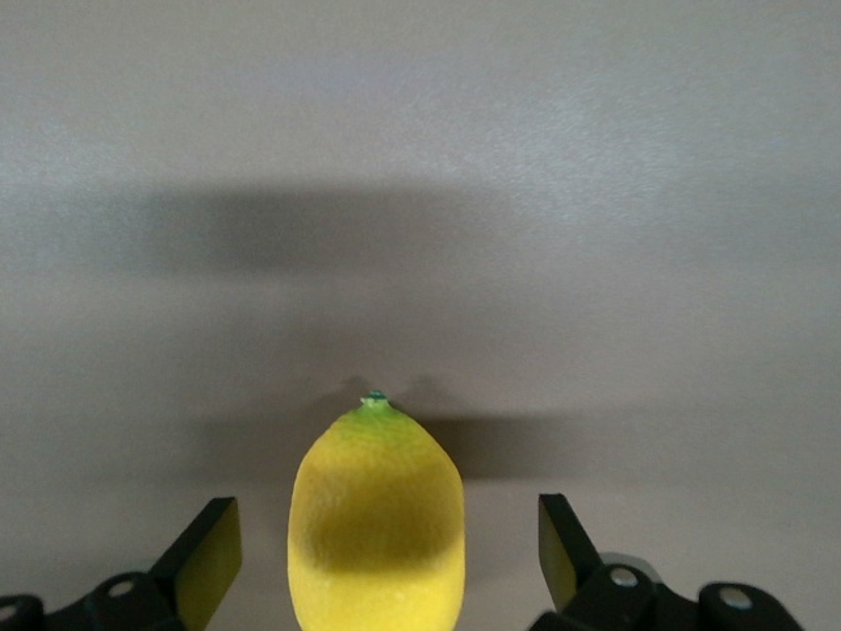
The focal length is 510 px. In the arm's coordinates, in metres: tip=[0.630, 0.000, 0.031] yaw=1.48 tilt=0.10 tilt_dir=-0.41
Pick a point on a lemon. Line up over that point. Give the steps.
Lemon: pixel (377, 519)
Where the gripper would land: (390, 502)
Offset right in the picture ≈ -0.002 m
Offset up in the picture ≈ 0.005 m (measured in the arm's xy plane; from this camera angle, the point appears below the landing spot)
Picture right, in the arm's axes = (cos(yaw), sin(yaw)) = (cos(1.48), sin(1.48)) = (0.091, 0.996)
Picture up, in the arm's axes = (-sin(yaw), cos(yaw)) = (-0.996, 0.091)
Move = offset right × picture right + offset up × picture up = -0.002 × (0.091, 0.996) + 0.005 × (-0.996, 0.091) = (-0.005, -0.002) m
New position = tip + move = (0.630, 0.000) + (-0.005, -0.002) = (0.625, -0.002) m
Length of the move = √((-0.005)² + (-0.002)²) = 0.005 m
Lined up before the move (within 0.02 m)? 0.005 < 0.02, so yes
